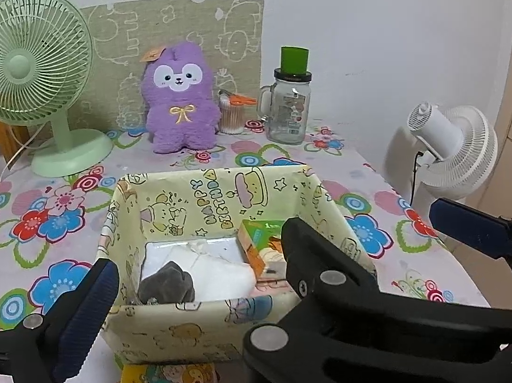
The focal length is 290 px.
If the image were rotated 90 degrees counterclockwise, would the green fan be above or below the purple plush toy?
below
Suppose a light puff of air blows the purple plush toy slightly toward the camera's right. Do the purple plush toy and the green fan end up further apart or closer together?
further apart
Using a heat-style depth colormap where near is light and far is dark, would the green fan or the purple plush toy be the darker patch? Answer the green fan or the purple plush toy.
the purple plush toy
